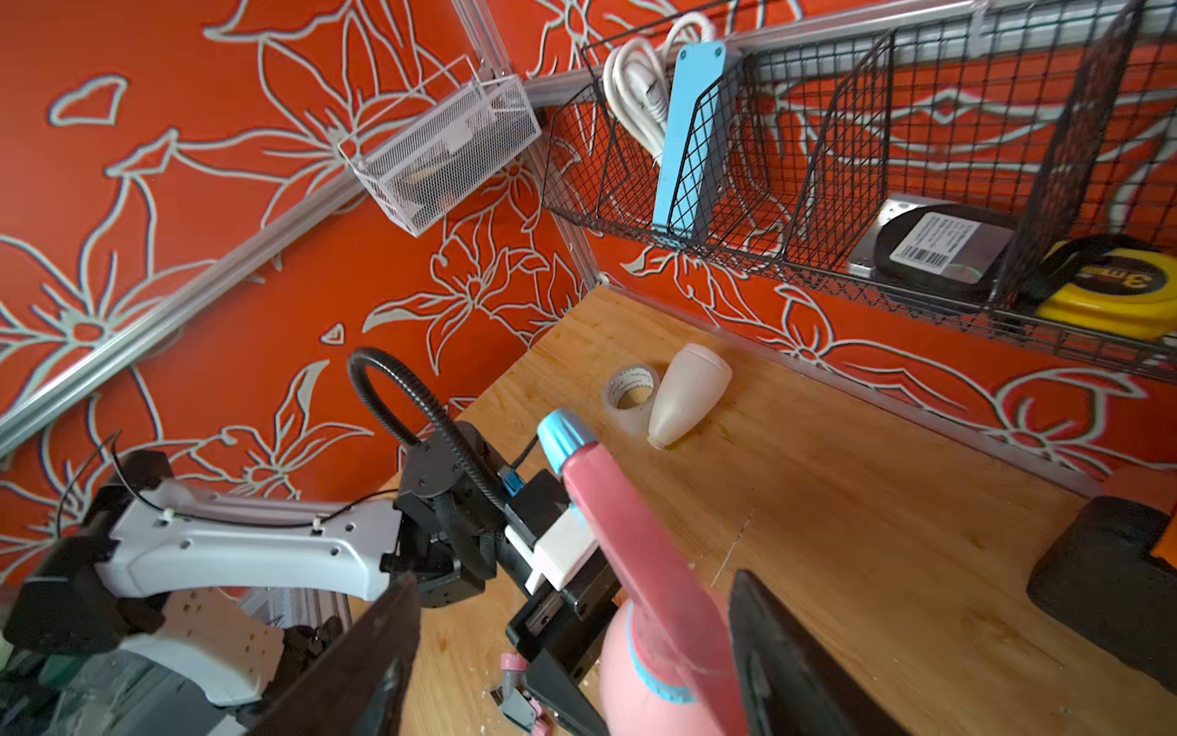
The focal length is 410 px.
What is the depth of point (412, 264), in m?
0.745
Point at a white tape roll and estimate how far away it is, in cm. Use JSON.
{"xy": [635, 376], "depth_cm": 66.8}
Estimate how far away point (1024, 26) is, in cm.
23.1
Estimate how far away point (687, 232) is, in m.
0.390
